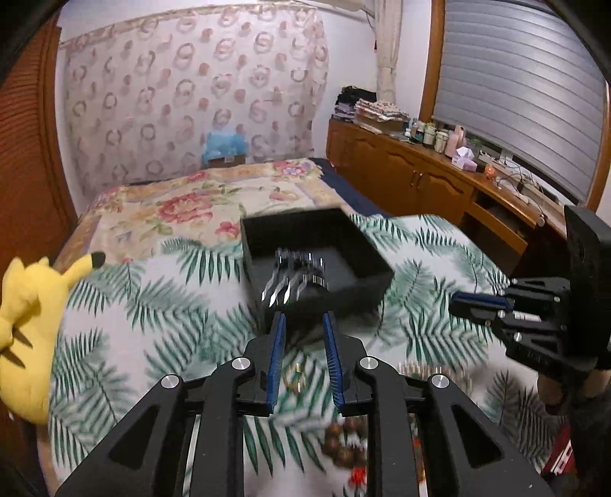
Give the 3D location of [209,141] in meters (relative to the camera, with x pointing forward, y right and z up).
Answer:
(1.667, -0.800, 0.990)

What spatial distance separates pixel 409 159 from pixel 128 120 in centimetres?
210.8

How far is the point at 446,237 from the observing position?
381mm

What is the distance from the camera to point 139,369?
0.538 ft

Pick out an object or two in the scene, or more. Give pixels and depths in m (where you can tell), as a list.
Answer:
- gold ring (296, 373)
- brown bead bracelet (341, 445)
- black open box (366, 249): 0.253 m
- yellow plush toy (27, 325)
- floral bedspread (183, 199): 0.992 m
- wooden cabinet (427, 183): 1.234 m

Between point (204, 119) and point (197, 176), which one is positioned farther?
point (204, 119)

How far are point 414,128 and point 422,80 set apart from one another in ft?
1.539

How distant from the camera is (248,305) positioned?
0.786 feet

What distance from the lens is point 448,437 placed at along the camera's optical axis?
0.040 metres

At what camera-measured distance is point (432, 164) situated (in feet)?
3.852

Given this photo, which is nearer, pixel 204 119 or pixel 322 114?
pixel 204 119

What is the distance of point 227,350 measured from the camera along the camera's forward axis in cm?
19.8

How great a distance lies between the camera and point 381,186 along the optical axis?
1.624 meters

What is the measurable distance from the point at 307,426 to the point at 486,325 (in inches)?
6.45

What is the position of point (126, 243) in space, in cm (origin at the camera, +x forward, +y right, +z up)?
(70.6, -68.4, 6.3)

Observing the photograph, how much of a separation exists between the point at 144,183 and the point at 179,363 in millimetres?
1327

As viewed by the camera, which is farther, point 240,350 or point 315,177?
point 315,177

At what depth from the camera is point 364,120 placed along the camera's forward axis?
1579 millimetres
